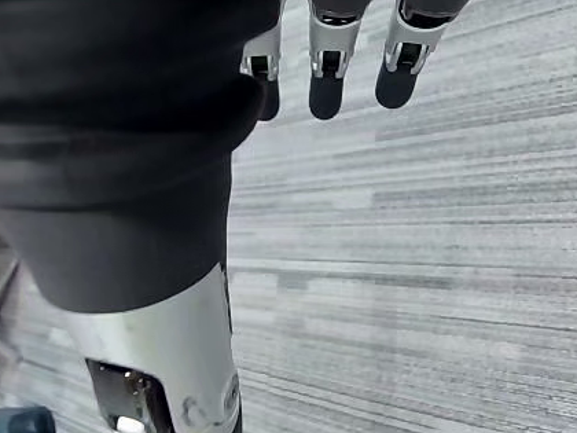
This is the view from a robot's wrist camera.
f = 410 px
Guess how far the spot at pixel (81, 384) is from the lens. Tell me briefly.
I'd estimate 111.9 cm.
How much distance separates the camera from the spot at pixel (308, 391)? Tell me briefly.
It's about 73.5 cm away.
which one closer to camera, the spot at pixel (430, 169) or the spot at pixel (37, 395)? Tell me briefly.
The spot at pixel (430, 169) is closer.
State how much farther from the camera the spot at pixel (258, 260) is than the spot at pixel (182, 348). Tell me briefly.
77.7 cm farther.
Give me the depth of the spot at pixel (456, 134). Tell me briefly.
The camera is 67.7 cm from the spot at pixel (456, 134).
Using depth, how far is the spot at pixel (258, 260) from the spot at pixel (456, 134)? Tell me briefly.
43.9 cm or so.
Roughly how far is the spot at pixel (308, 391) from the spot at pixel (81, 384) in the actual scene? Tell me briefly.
Estimated: 71.4 cm.
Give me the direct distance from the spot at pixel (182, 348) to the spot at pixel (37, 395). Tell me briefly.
Somewhere around 144.3 cm.
